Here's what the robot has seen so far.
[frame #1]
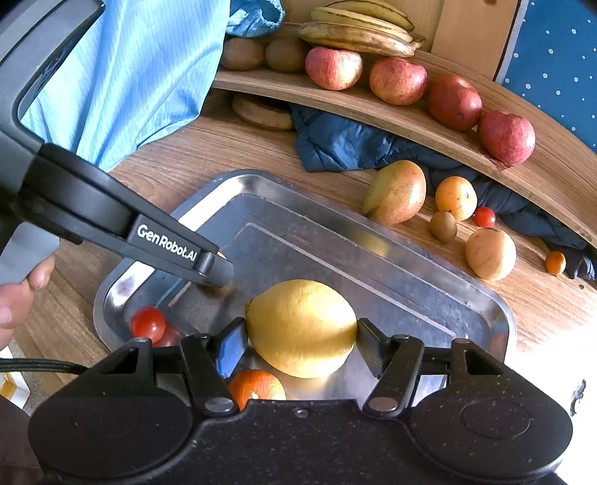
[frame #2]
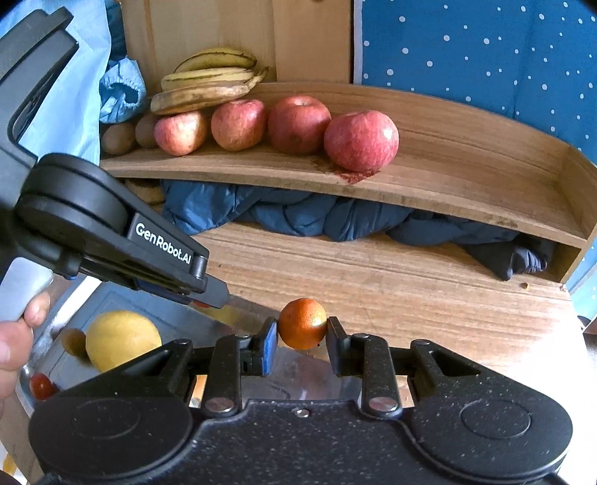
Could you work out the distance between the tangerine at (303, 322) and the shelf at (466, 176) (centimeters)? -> 24.0
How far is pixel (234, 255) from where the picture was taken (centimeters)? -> 27.4
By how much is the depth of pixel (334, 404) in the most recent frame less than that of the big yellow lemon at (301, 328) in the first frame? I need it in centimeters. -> 6.6
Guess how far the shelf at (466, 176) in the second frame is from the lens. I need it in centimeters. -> 25.0
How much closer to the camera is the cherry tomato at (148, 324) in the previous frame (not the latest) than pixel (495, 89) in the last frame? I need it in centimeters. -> 5.5
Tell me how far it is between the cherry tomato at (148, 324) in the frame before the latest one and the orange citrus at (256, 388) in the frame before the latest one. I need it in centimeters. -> 8.3
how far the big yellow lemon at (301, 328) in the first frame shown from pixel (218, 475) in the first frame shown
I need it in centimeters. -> 9.0
